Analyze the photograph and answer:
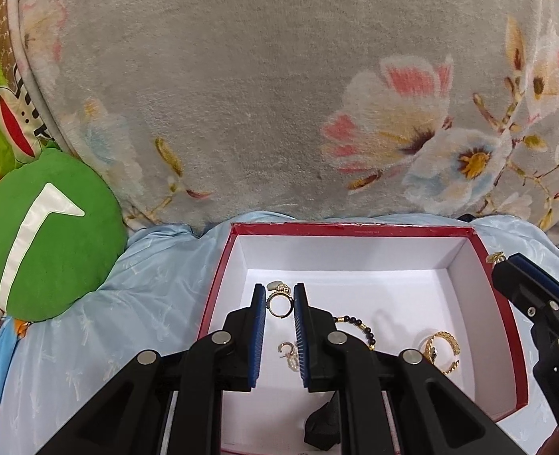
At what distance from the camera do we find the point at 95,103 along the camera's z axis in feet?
0.809

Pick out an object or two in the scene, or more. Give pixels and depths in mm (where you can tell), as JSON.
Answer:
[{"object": "beaded bracelet", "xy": [358, 327]}, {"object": "red box", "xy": [497, 322]}, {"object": "gold ring", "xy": [279, 306]}, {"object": "gold band", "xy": [442, 350]}, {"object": "pearl earring", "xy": [290, 357], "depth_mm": 253}]

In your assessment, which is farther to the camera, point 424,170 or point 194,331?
point 424,170

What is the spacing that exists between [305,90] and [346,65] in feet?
0.184

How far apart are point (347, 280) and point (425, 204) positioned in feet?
0.687

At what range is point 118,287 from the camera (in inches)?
13.38

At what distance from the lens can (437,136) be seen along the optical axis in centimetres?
27.7

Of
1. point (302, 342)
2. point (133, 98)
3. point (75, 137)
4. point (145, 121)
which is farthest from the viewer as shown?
point (75, 137)

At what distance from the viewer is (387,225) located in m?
0.274

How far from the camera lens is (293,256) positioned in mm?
321

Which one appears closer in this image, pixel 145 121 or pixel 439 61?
pixel 439 61

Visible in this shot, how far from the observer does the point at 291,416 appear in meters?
0.204

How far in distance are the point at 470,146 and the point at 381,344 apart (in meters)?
0.313

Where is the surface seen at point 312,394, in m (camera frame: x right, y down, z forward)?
(0.036, 0.180, 0.220)

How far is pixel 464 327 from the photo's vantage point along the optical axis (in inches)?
9.68

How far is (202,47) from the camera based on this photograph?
0.208 metres

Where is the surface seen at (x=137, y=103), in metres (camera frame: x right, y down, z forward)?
(-0.187, -0.163, 0.254)

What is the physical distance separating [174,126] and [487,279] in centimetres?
44.7
